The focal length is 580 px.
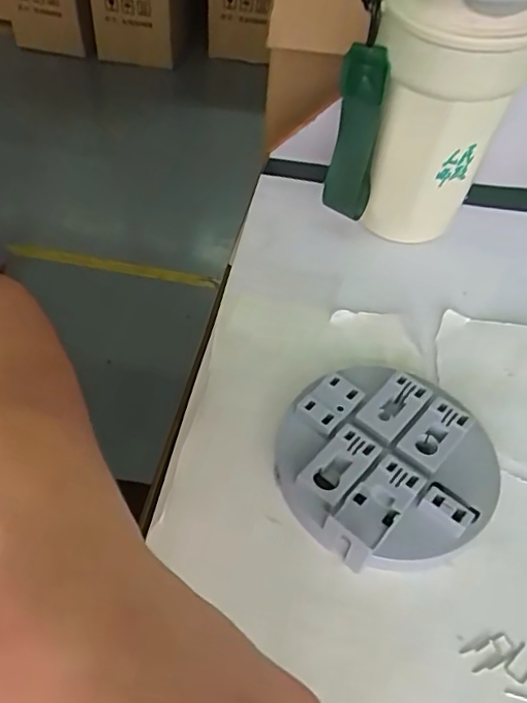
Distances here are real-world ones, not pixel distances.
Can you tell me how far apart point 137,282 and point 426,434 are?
1.267m

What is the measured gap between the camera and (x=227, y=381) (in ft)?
1.053

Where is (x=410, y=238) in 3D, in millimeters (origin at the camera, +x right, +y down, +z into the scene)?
(97, -75, 402)

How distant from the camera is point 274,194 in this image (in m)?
0.422

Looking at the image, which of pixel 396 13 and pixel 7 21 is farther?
pixel 7 21

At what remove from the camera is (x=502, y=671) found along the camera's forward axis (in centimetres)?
24.1

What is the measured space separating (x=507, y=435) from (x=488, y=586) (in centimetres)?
8.1

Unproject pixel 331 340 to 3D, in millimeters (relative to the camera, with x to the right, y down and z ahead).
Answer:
(39, -6, 351)

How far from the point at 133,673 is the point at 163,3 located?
2.071 m

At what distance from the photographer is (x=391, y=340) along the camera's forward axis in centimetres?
34.4

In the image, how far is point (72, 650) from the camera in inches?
4.81

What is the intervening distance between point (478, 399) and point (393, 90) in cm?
17.0

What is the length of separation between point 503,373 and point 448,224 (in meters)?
0.117

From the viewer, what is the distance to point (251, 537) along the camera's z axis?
27.4 centimetres

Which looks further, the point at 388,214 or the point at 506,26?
the point at 388,214

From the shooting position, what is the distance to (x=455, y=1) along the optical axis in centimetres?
28.1

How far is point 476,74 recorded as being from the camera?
0.300 m

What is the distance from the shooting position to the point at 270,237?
39.4cm

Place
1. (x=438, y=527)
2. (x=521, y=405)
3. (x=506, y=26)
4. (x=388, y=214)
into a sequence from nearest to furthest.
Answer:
1. (x=438, y=527)
2. (x=506, y=26)
3. (x=521, y=405)
4. (x=388, y=214)

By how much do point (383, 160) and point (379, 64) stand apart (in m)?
0.052

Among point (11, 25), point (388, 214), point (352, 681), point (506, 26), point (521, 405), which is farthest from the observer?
point (11, 25)

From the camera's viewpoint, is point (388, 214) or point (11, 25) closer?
point (388, 214)

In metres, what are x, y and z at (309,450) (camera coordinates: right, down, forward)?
(0.022, 0.048, 0.282)
